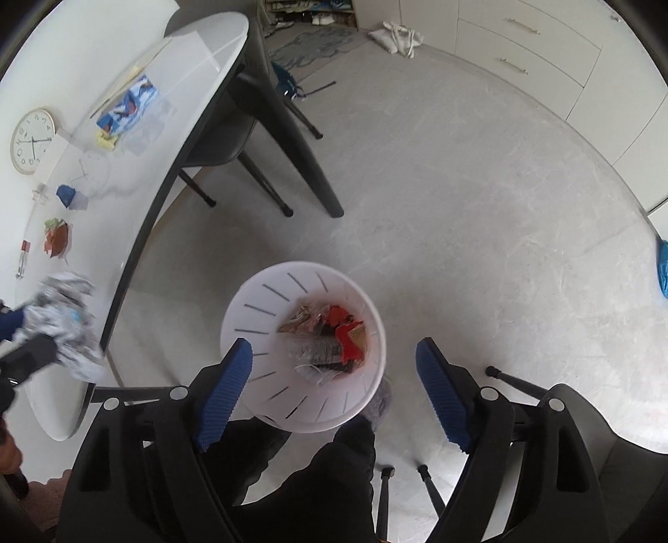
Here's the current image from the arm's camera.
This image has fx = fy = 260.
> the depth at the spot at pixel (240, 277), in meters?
1.000 meters
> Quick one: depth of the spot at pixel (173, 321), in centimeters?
103.5 centimeters
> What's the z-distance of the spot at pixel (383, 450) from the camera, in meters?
0.745 meters
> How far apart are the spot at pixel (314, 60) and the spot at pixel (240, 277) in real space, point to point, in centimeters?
149.4 centimeters
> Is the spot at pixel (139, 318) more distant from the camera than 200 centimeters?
no
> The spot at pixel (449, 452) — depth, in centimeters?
69.0 centimeters
